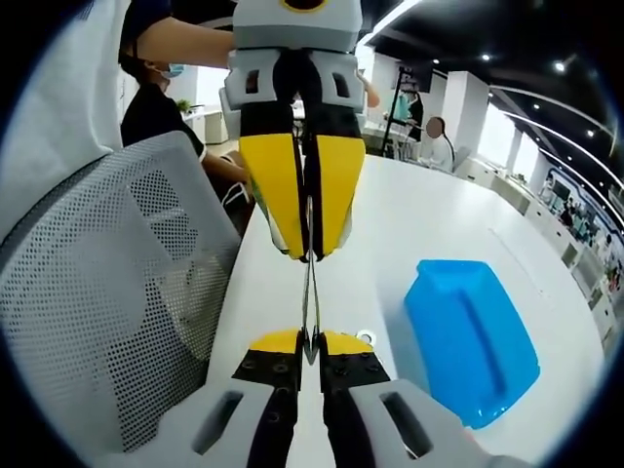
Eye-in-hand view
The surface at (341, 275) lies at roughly 23 cm from the camera.
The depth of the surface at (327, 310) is 19 cm.
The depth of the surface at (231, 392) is 5 cm.
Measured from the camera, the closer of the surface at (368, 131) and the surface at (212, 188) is the surface at (212, 188).
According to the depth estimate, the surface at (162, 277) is 16 cm from the camera.
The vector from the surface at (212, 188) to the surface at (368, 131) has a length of 218 cm.
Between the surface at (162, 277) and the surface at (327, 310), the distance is 17 cm.
